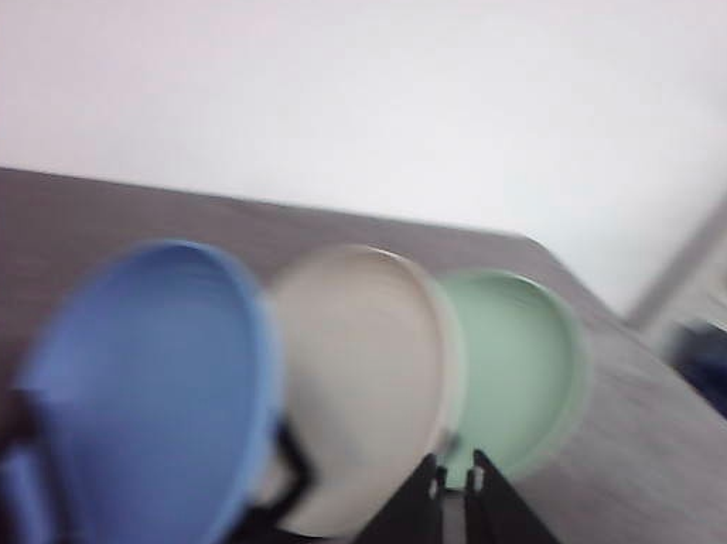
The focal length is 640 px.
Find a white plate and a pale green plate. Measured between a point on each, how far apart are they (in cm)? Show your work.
White plate: at (368, 327), depth ≈ 48.1 cm
Pale green plate: at (522, 410), depth ≈ 56.1 cm
Gap in the image plane ≈ 14.5 cm
Depth gap = 56.1 - 48.1 = 8.0 cm
Distance = √(gap in the image plane² + depth gap²) = √(14.5² + 8.0²) = 16.6 cm
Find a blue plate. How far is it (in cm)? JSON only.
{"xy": [150, 376], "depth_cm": 39.7}
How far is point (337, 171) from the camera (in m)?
0.883
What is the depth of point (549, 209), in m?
1.238
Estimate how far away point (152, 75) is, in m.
0.660
